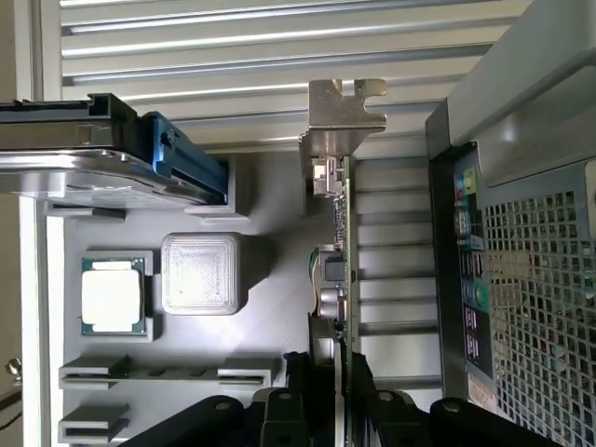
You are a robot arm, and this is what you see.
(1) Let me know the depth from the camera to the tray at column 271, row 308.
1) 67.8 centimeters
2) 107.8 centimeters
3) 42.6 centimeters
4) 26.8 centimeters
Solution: 4
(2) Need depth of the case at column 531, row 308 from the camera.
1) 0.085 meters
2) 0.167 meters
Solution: 2
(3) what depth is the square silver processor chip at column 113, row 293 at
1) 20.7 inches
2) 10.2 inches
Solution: 2
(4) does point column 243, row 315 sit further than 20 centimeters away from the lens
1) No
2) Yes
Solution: 2
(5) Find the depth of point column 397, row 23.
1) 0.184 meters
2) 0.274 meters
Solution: 2
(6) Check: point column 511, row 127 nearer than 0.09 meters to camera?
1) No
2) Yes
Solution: 1
